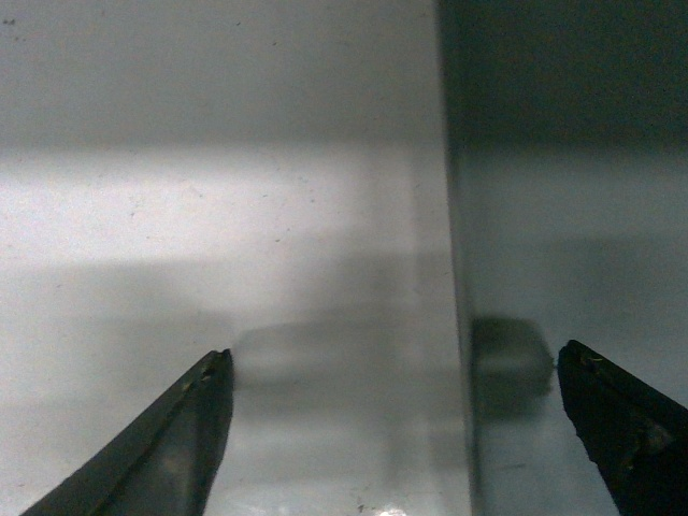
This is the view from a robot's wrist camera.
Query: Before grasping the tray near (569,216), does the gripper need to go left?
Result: No
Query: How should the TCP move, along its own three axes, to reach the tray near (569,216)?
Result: 4.5 cm right, 2.7 cm up and 2.4 cm forward
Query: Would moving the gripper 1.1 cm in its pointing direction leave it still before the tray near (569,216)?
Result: Yes
